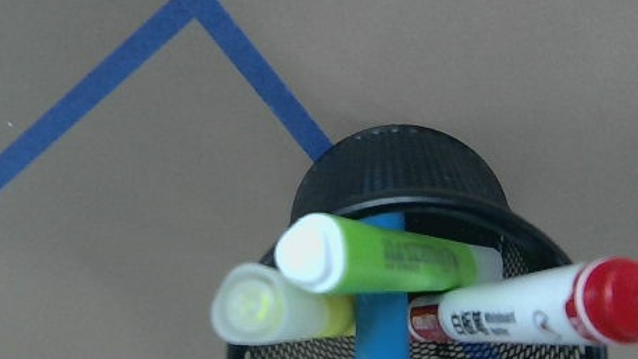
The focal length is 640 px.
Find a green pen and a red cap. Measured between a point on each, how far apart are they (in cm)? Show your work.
Green pen: pixel (328, 252), depth ≈ 11.9 cm
Red cap: pixel (627, 301), depth ≈ 10.3 cm
Offset across the image ≈ 4.8 cm
Depth offset = 11.9 - 10.3 = 1.6 cm
Total distance = √(offset across the image² + depth offset²) = √(4.8² + 1.6²) = 5.1 cm
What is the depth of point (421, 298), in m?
0.164
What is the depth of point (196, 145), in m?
0.241
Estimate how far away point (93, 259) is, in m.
0.257
